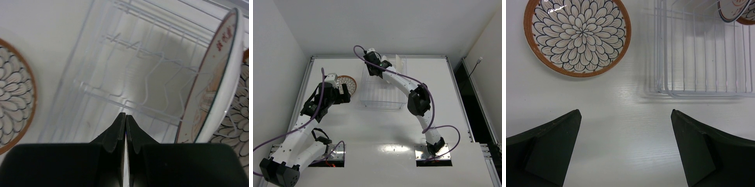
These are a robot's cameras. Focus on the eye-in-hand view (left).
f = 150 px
The distance between the lens and the surface at x=100, y=81 is 289 mm.
Between the surface at x=61, y=11 and the surface at x=15, y=117, the distance is 207 mm.
Measured from the camera, the surface at x=219, y=14 is 319 mm away.
